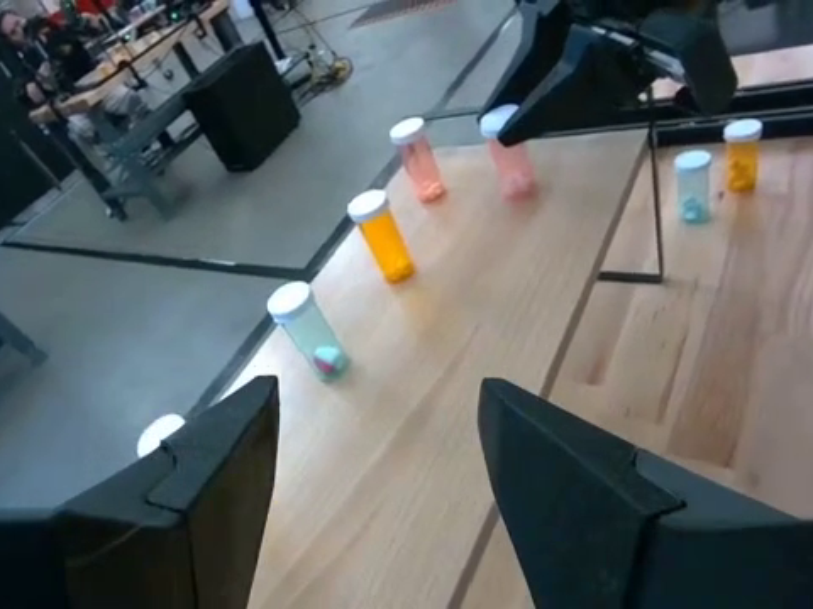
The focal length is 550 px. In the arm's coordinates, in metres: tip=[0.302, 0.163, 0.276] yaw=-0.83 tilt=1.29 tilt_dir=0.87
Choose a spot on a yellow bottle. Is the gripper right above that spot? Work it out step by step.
Yellow bottle: pixel (366, 210)
Spot straight below the gripper: below the picture
Offset right in the picture ≈ -0.025 m
Offset up in the picture ≈ 0.233 m
Picture right, in the arm's axes = (cos(yaw), sin(yaw)) = (cos(-0.83), sin(-0.83)) = (0.675, -0.738)
Picture up, in the arm's axes = (-sin(yaw), cos(yaw)) = (0.738, 0.675)
Move = offset right * picture right + offset up * picture up = -0.025 * (0.675, -0.738) + 0.233 * (0.738, 0.675) = (0.155, 0.176) m
New position = tip + move = (0.302, 0.163) + (0.155, 0.176) = (0.457, 0.339) m
Length of the move = sqrt(0.155^2 + 0.176^2) = 0.235 m
Lined up (within 0.02 m)? 0.235 >= 0.02, so no
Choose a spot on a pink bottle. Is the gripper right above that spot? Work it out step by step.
Pink bottle: pixel (409, 132)
Spot straight below the gripper: below the picture
Offset right in the picture ≈ 0.013 m
Offset up in the picture ≈ 0.322 m
Picture right, in the arm's axes = (cos(yaw), sin(yaw)) = (cos(-0.83), sin(-0.83)) = (0.675, -0.738)
Picture up, in the arm's axes = (-sin(yaw), cos(yaw)) = (0.738, 0.675)
Move = offset right * picture right + offset up * picture up = 0.013 * (0.675, -0.738) + 0.322 * (0.738, 0.675) = (0.246, 0.208) m
New position = tip + move = (0.302, 0.163) + (0.246, 0.208) = (0.548, 0.371) m
Length of the move = sqrt(0.246^2 + 0.208^2) = 0.322 m
Lined up (within 0.02 m)? 0.322 >= 0.02, so no
